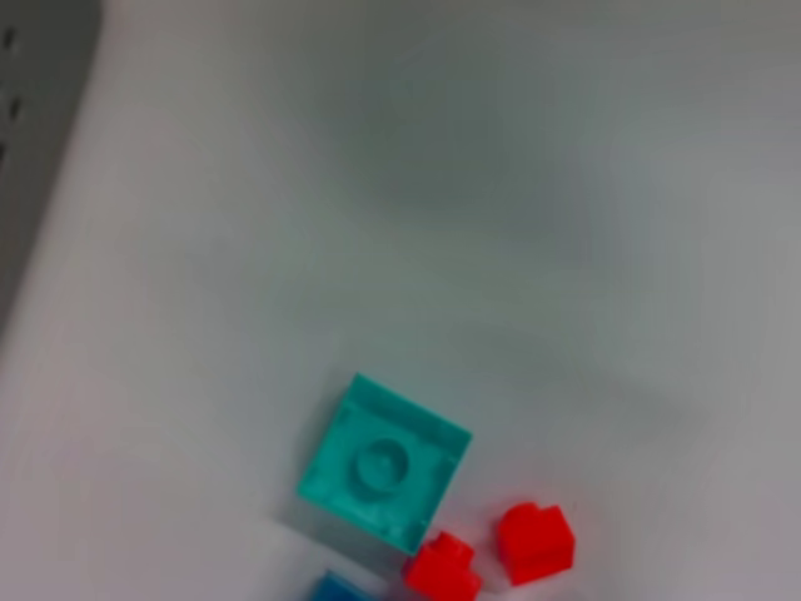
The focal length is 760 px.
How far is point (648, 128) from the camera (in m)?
0.211
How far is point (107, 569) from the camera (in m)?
0.186
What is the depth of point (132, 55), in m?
0.208
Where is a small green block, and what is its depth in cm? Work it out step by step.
Location: (382, 468)
Edge pixels: (354, 522), (416, 405)
Size in pixels = √((416 - 354)² + (522 - 405)²) = 132 px
True size ≈ 3.1 cm
Depth = focal length × true size / size in pixels = 760 × 3.1 / 132 = 17.8 cm
